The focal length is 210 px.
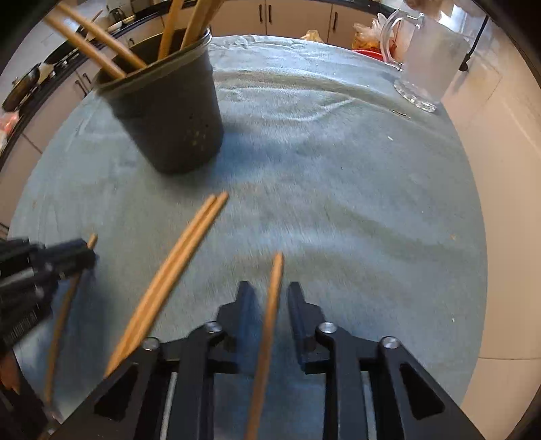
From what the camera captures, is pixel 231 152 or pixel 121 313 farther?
pixel 231 152

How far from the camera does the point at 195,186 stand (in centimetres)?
15.0

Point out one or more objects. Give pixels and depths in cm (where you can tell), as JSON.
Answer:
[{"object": "glass pitcher", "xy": [426, 58]}, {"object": "dark perforated utensil holder", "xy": [169, 112], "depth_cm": 9.7}]

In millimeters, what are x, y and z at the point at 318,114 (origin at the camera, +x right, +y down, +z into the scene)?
(50, -116, 175)

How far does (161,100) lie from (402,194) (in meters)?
0.19

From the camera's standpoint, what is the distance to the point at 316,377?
106 millimetres

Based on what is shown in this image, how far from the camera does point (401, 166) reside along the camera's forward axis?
0.16m

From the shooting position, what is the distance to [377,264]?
5.07 inches

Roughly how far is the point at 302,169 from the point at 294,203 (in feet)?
0.10

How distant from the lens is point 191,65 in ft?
0.26

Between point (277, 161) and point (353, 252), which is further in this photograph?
point (277, 161)

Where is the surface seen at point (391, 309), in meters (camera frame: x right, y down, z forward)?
(0.086, 0.052, 0.118)

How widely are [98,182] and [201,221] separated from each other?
0.14 meters

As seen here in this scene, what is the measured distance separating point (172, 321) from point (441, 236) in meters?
0.22

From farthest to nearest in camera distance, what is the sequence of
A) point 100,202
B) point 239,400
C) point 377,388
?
1. point 100,202
2. point 239,400
3. point 377,388

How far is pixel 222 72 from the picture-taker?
0.675 ft

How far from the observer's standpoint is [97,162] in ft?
0.54

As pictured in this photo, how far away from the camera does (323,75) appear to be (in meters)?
0.20
